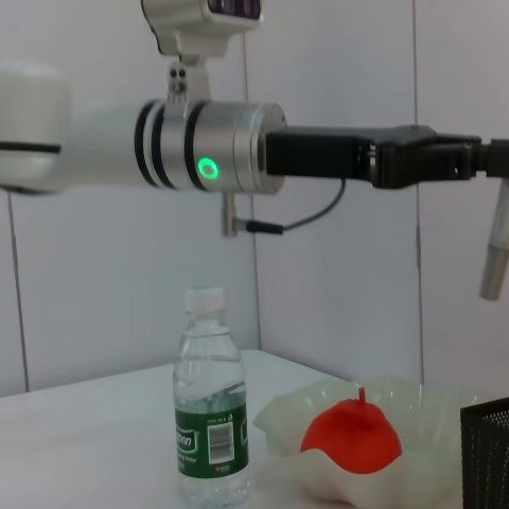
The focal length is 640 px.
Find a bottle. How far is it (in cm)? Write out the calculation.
Position in the image: (209, 384)
Endpoints: (174, 399), (245, 396)
Span in the image = √((245 - 174)² + (399 - 396)²) = 71 px
Real span ≈ 5.8 cm
Depth = focal length · real span / span in the image = 640 · 5.8 / 71 = 52.3 cm
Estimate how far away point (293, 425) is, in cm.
61.1
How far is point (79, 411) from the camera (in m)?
0.797
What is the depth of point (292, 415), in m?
0.621
